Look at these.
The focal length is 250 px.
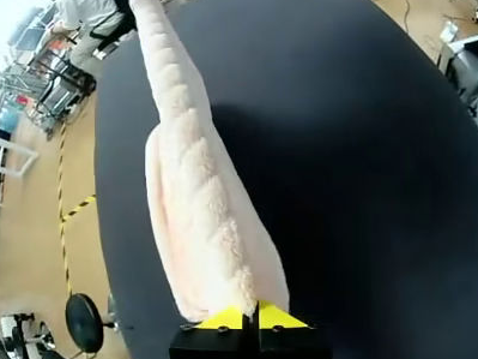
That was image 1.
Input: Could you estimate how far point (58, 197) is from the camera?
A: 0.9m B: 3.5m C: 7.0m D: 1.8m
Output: D
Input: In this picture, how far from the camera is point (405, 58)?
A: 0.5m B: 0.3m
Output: B
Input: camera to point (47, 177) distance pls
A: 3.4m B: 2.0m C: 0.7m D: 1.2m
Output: B
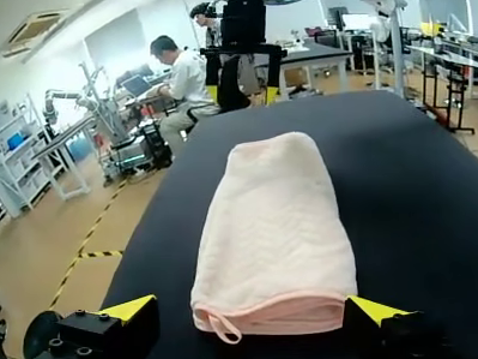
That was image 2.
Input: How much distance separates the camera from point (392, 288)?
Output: 0.2m
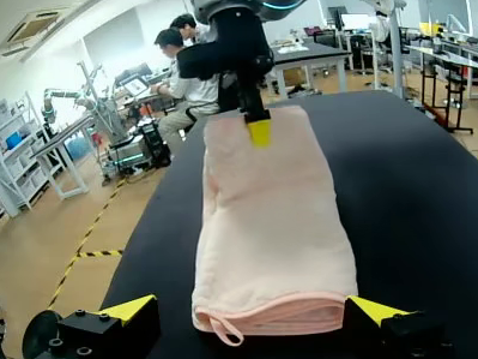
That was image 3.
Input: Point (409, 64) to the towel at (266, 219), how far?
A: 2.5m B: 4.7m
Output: B
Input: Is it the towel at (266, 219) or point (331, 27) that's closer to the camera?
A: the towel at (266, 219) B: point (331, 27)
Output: A
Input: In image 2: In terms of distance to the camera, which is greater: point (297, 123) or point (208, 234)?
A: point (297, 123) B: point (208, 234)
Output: A
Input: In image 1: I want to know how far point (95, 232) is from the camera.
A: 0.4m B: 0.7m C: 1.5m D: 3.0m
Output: C
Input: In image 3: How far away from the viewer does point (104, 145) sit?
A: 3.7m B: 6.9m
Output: A
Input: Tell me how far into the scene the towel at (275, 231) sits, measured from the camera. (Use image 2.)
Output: 0.3m
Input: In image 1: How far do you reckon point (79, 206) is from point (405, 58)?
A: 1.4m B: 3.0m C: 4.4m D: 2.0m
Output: D
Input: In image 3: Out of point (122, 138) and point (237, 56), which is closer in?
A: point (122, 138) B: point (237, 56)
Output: B
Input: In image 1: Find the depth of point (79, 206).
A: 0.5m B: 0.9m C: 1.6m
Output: C
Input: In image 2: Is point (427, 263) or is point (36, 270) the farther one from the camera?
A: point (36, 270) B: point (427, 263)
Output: A
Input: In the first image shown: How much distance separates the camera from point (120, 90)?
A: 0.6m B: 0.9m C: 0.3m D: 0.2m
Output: A
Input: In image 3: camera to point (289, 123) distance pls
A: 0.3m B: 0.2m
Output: A
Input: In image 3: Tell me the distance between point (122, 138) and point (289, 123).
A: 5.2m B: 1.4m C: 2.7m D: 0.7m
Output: C
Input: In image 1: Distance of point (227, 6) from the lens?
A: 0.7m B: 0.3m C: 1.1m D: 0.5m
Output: D
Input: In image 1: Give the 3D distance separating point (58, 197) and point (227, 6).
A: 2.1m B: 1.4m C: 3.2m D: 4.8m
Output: A
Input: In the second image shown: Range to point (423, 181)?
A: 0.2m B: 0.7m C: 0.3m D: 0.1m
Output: C
